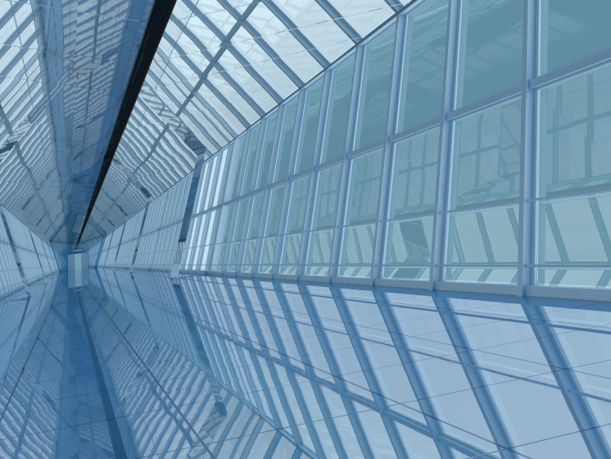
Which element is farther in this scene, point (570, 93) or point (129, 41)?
point (570, 93)

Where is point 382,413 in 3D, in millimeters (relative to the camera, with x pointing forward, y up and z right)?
(3864, -839, 367)

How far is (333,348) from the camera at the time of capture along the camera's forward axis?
19.8 ft

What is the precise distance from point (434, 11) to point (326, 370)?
4039 centimetres

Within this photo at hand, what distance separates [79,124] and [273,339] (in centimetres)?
987

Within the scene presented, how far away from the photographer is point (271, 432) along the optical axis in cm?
377

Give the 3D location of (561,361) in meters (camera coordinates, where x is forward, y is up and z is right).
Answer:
(4.55, -0.71, 1.48)

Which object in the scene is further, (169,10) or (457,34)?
(457,34)

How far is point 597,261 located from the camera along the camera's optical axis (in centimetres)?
4455

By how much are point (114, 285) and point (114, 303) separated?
10.6 metres

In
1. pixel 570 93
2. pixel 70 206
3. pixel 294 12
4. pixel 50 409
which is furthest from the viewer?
pixel 570 93

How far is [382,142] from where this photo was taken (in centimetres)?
1221

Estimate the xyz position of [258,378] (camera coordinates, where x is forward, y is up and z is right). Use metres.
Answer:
(5.18, -0.93, -0.32)

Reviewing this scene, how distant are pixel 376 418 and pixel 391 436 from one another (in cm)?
33

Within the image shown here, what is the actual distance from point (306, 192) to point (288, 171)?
14.8 meters

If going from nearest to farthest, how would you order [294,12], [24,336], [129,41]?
[129,41] → [294,12] → [24,336]

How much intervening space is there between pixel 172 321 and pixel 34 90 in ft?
17.0

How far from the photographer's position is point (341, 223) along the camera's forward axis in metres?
13.8

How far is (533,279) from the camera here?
7.95 meters

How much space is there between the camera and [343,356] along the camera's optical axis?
18.5 ft

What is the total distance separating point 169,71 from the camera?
11.1m

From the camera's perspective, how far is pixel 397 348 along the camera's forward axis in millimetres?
5665

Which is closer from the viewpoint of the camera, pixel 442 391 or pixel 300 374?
pixel 442 391
